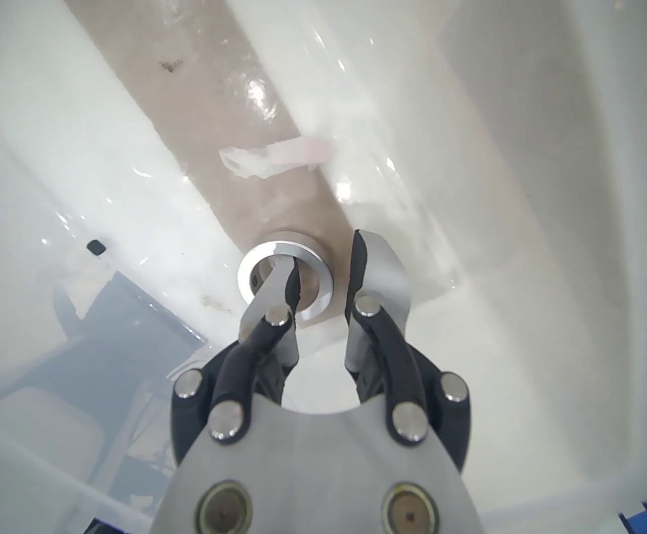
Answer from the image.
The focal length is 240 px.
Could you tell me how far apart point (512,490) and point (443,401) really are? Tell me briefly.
distance from point (512,490) to point (443,401) is roughly 13.9 in
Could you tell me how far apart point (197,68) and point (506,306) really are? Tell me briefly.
distance from point (197,68) to point (506,306) is roughly 7.5 in
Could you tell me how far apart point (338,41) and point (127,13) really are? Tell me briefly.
distance from point (338,41) to point (127,13) is roughly 3.4 in
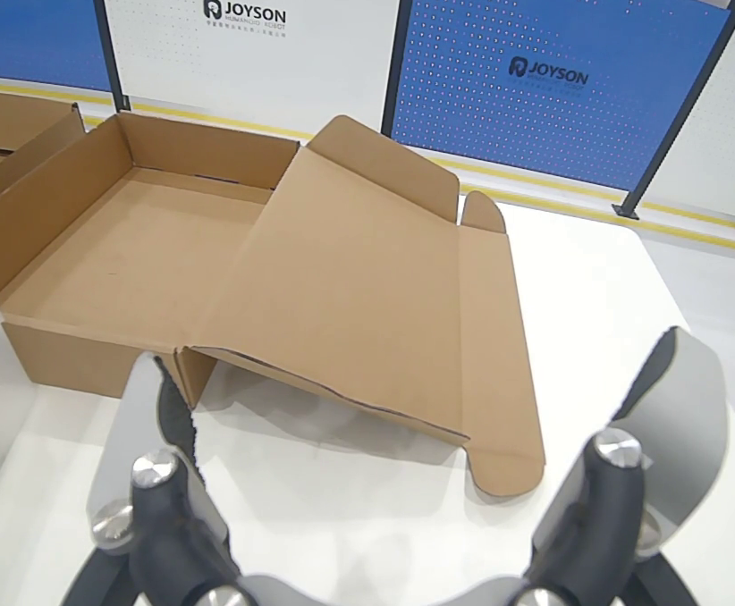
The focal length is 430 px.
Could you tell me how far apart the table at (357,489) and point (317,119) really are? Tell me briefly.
distance from the table at (357,489) to point (317,119) is roughly 97.9 in
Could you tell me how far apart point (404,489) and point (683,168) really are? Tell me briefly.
distance from point (404,489) to point (683,168) is roughly 109.0 in
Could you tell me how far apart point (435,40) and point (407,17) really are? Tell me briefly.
distance from point (435,40) to point (407,17) is roughly 6.7 in
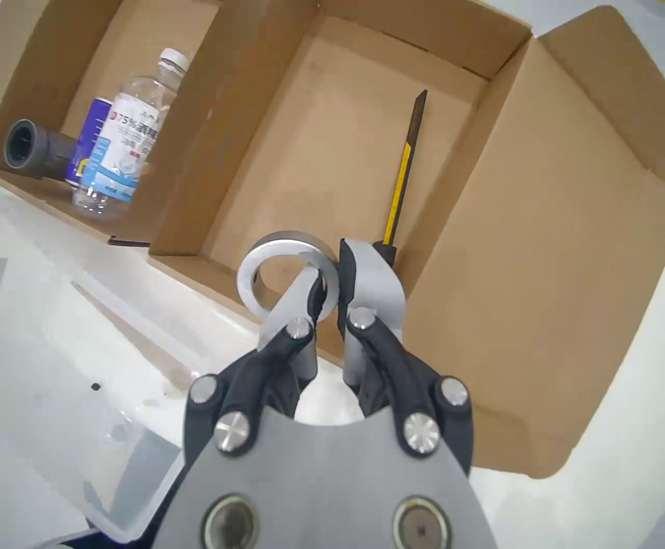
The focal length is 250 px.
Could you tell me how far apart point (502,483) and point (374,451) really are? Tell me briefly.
distance from point (502,483) to point (374,451) is roughly 13.1 in
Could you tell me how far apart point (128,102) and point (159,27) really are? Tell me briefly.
distance from point (128,102) to point (159,27) is roughly 6.0 in
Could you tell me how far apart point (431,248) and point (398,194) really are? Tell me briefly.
distance from point (431,248) to point (398,194) is roughly 2.9 in
